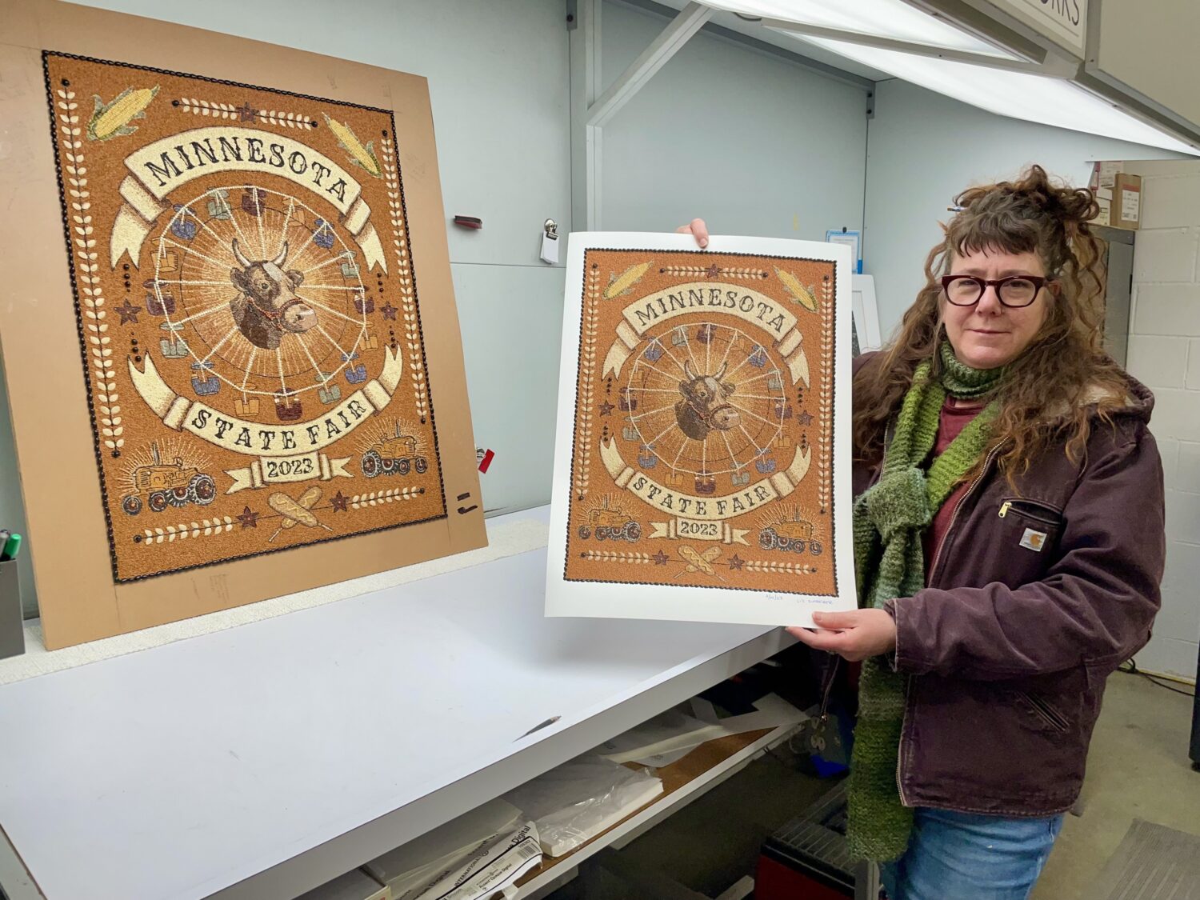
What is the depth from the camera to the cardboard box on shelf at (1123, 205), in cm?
281.1
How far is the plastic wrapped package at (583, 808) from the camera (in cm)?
107.5
